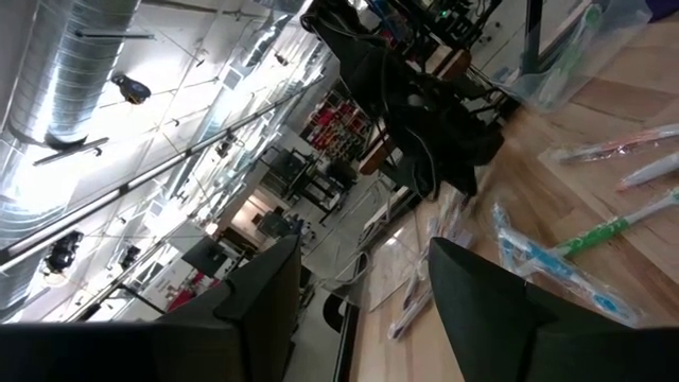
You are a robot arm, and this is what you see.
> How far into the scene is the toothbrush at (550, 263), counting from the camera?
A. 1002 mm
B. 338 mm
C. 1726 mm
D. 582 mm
B
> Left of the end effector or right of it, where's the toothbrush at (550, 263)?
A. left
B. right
B
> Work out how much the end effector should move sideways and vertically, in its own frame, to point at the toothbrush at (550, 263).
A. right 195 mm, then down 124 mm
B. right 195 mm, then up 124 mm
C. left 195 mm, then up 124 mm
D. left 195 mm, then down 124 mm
A
